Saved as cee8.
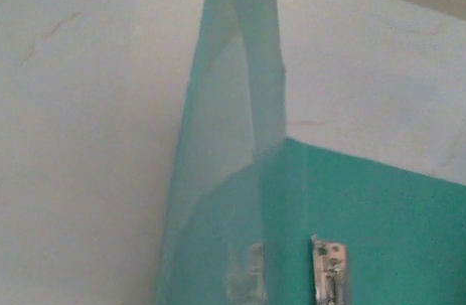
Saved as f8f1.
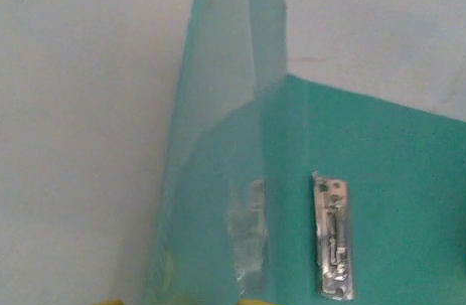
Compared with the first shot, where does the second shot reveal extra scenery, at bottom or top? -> bottom
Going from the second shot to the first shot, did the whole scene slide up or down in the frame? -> down
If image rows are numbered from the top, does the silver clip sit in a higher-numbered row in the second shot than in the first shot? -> no
